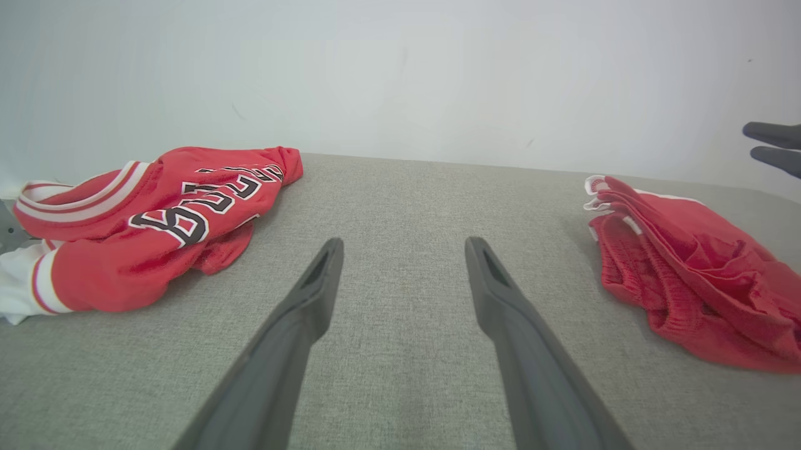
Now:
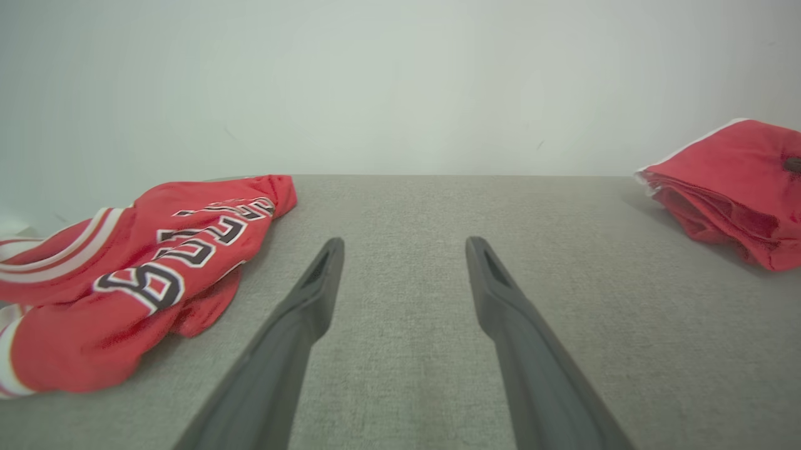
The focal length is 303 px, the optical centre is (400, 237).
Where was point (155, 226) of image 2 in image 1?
[180, 179]
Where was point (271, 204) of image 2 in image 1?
[281, 171]
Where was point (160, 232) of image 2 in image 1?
[184, 184]
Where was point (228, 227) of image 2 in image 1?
[244, 185]
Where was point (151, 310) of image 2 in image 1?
[181, 243]
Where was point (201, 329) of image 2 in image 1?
[220, 268]
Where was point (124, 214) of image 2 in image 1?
[149, 168]
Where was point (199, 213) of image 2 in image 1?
[219, 171]
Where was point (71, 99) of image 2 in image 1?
[85, 67]
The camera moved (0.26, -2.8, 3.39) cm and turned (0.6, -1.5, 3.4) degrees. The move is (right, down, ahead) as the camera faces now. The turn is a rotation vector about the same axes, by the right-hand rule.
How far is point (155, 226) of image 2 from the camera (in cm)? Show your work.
Match in image 1: (180, 179)
Lens distortion: small
With the camera's turn undone = (180, 179) rotated by (-0.6, 1.5, -3.4) degrees = (189, 196)
Shift in x = 189 - 155 = 34 px
Pixels from centre = 189 - 400 = -211 px
Depth = (focal length * move right - pixels from centre * move ahead) / shift = (303 * 0.26 - (-211) * 3.39) / 34 = (78.78 - (-715.29)) / 34 = 794.07 / 34 = 23.4 cm
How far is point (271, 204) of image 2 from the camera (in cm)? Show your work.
Match in image 1: (281, 171)
Lens distortion: small
With the camera's turn undone = (281, 171) rotated by (-0.6, 1.5, -3.4) degrees = (287, 182)
Shift in y = 182 - 204 = -22 px
Pixels from centre = 182 - 237 = -55 px
Depth = (focal length * move down - pixels from centre * move ahead) / shift = (303 * (-2.8) - (-55) * 3.39) / (-22) = (-848.4 - (-186.45)) / (-22) = -661.95 / (-22) = 30.1 cm
